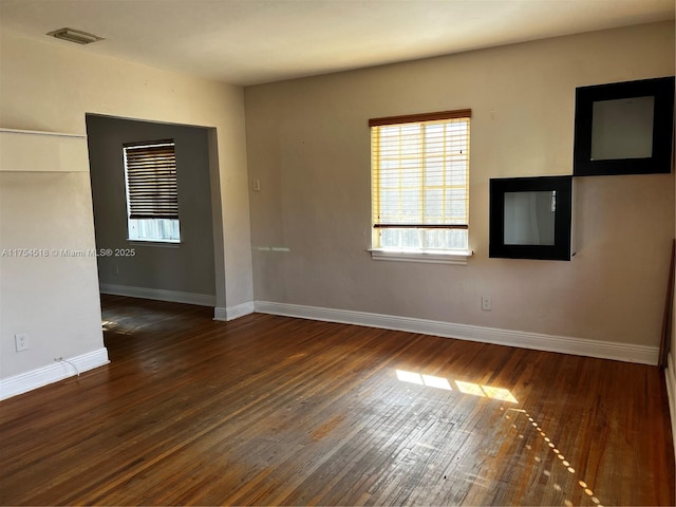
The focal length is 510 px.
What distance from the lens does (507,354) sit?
4270 mm

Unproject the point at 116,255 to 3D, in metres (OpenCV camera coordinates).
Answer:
(-3.08, 0.02, 7.14)

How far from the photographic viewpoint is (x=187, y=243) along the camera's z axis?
6.45 m

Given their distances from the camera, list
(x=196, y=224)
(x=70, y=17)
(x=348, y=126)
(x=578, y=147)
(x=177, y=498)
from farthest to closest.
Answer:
(x=196, y=224)
(x=348, y=126)
(x=578, y=147)
(x=70, y=17)
(x=177, y=498)

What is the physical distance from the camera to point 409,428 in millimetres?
3021

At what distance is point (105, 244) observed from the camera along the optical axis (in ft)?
23.8

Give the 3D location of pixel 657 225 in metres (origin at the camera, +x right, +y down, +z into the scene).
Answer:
(2.38, -0.21, 3.82)

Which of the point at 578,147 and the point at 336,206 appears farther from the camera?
the point at 336,206

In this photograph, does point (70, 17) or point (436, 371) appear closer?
point (70, 17)

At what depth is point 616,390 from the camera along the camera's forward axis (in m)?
3.47

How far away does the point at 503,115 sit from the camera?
4.29 m

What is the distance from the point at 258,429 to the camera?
305 cm

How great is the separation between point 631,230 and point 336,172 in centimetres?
267

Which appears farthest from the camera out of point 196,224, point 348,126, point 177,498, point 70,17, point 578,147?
point 196,224

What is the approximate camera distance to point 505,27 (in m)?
3.74

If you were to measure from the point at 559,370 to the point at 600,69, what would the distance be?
7.56ft

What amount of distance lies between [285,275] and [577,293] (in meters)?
2.95

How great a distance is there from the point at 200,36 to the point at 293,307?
297cm

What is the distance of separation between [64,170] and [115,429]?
6.09 feet

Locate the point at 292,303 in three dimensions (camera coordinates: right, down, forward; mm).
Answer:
(-510, 557, 5695)

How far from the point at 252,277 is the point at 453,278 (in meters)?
2.36

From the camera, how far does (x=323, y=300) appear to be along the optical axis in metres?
5.48

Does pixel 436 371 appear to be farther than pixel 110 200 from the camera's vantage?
No
